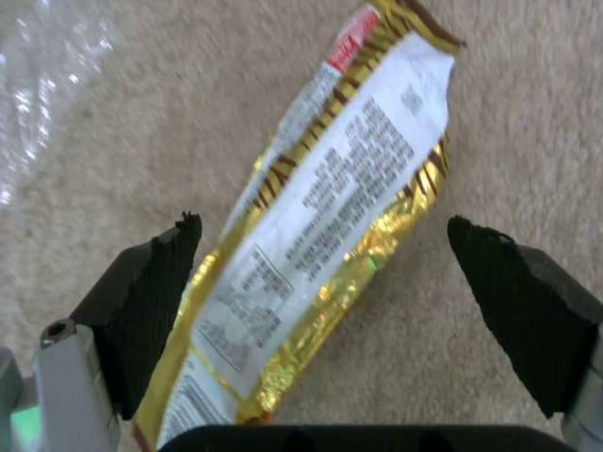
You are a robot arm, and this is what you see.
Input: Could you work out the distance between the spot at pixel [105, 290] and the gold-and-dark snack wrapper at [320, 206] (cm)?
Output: 7.4
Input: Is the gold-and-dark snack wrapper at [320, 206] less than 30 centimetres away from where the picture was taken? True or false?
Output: True.
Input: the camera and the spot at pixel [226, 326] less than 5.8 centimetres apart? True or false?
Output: False.
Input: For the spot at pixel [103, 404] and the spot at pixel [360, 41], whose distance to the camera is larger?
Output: spot at pixel [360, 41]
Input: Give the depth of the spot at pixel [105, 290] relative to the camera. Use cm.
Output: 7.8
